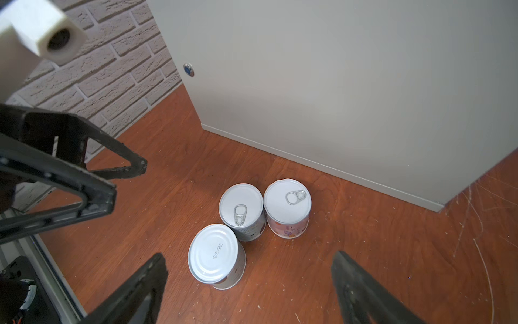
Centering the tool tip on the white-ended can at (x=216, y=252) calls for a sideways translation of 4.3cm left.
